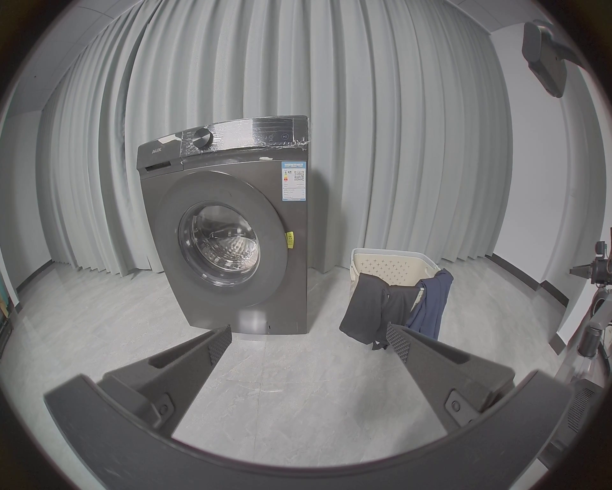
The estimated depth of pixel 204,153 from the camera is 38 cm.
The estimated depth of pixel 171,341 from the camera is 59 cm.
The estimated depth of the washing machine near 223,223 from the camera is 55 cm.
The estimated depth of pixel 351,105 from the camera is 80 cm.
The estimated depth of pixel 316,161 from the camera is 91 cm.
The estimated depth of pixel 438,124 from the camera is 79 cm.
